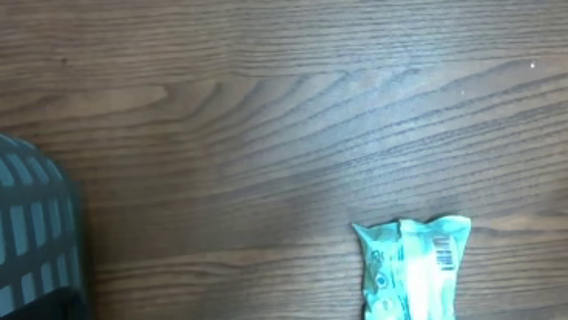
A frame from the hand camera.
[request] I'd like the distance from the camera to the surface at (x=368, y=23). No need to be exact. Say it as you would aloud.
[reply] three hundred seventy-one millimetres
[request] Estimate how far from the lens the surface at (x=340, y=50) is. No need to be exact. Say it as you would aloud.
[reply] three hundred seventy-two millimetres
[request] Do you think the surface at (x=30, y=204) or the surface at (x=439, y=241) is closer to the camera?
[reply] the surface at (x=30, y=204)
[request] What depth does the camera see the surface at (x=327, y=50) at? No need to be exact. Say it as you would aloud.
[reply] three hundred seventy-two millimetres
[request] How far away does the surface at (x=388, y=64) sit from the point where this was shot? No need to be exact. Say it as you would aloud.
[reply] three hundred seventy-one millimetres
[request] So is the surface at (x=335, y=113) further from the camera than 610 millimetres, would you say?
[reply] no
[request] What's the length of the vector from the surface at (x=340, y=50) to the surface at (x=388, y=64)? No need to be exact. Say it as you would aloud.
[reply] thirty-eight millimetres
